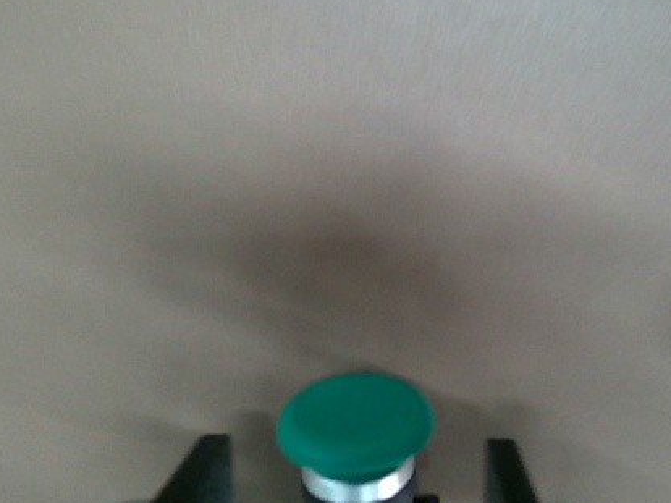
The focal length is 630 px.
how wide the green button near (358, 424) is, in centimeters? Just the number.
3.8
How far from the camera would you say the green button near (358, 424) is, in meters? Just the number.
0.149
